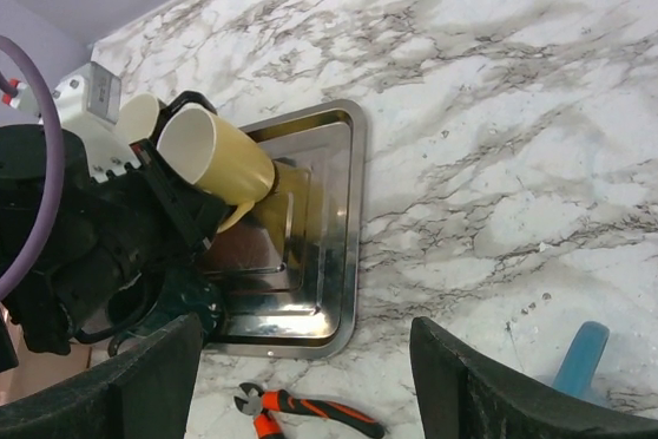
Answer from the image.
Q: If the next step is backing off from the mug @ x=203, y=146, which way, right or left in the camera image, should the gripper head?
A: Right
Q: For a narrow frame that holds only half the photo, right or left, which half should go in so the mug is included?
A: Left
